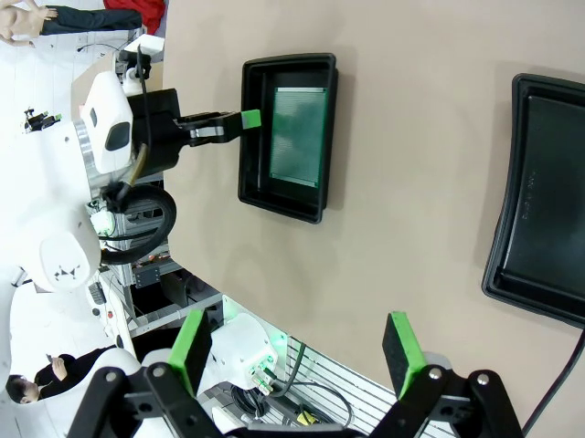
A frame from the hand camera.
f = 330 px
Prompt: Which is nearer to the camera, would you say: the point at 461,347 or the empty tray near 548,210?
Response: the empty tray near 548,210

